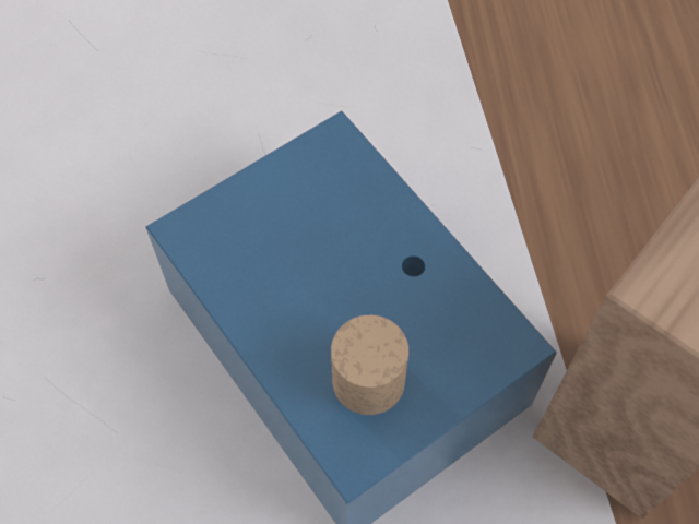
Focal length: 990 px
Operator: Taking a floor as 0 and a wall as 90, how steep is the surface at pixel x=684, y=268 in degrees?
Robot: 0
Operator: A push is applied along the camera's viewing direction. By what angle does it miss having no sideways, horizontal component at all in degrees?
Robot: 28
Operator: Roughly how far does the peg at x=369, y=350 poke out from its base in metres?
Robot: 0.02
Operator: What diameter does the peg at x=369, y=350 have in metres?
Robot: 0.02
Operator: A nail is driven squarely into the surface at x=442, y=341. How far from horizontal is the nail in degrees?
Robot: 90
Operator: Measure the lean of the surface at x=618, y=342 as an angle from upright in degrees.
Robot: 0
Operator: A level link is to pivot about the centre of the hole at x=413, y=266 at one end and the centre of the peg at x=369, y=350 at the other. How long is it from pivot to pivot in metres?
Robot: 0.04
